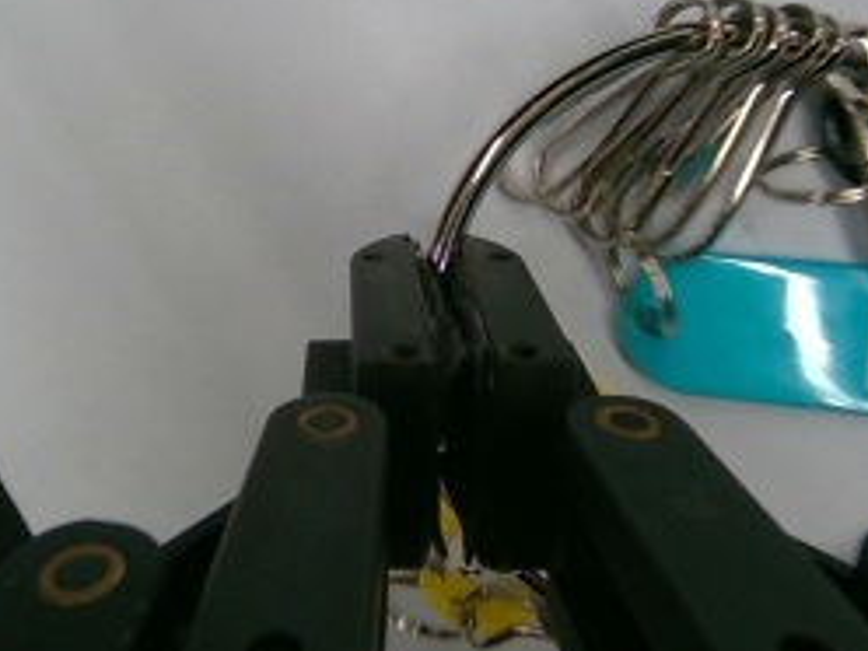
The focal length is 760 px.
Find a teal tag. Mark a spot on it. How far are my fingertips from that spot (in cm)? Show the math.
Where the fingertips would meet: at (426, 299), depth ≈ 11.2 cm
Teal tag: at (796, 334), depth ≈ 11.3 cm
Ahead = object depth − fingertip depth = 11.3 − 11.2 = 0.1 cm
Right of the fingertips ≈ 5.5 cm
Down from the fingertips ≈ 0.5 cm
Total distance = √(ahead² + right² + down²) = √(0.1² + 5.5² + 0.5²) = 5.5 cm
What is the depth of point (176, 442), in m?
0.14
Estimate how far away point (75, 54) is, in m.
0.14
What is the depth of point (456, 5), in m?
0.12
